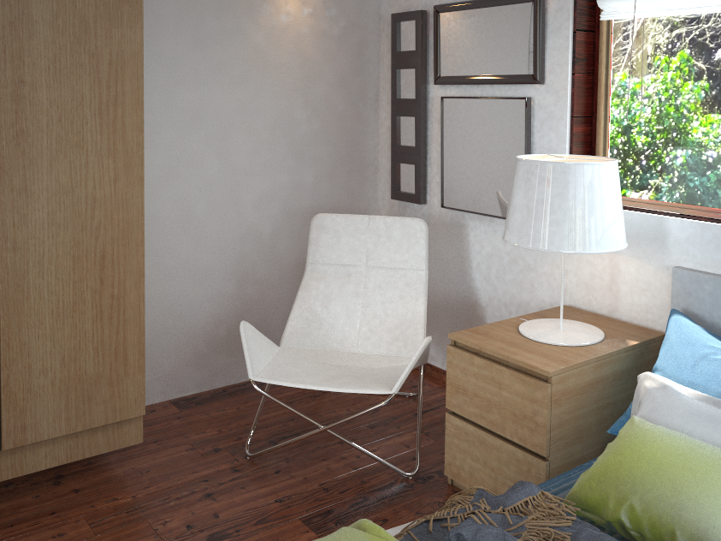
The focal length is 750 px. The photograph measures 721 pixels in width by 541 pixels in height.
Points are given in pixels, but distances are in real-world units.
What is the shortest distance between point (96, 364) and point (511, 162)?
170 centimetres

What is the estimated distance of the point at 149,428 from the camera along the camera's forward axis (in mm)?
3066

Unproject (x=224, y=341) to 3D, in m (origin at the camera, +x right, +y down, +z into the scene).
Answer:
(-0.60, 0.30, 3.43)

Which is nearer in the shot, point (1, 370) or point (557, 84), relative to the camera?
point (1, 370)

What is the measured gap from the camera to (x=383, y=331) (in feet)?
10.0

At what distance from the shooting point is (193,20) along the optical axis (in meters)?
3.03

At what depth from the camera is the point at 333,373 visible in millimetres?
2829

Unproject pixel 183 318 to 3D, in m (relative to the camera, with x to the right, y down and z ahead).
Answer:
(-0.76, 0.19, 3.29)

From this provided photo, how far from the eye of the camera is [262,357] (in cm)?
279

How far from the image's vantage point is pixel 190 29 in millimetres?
3029

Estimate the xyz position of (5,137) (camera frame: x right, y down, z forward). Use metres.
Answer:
(-1.04, -0.39, 2.18)

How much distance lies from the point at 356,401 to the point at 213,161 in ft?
3.92

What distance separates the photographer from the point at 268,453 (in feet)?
9.41

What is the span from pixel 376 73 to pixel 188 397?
1.74 meters

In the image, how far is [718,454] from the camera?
175 cm

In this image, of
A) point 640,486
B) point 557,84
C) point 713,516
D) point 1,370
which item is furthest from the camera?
point 557,84

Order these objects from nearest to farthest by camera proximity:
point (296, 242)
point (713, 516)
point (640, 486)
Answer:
point (713, 516), point (640, 486), point (296, 242)

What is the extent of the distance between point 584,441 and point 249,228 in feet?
5.62

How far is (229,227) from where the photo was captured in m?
3.33

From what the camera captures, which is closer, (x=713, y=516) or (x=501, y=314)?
(x=713, y=516)

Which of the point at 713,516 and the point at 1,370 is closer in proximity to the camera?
the point at 713,516

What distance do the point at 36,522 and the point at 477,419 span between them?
4.52 ft

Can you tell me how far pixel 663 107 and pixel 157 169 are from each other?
78.4 inches
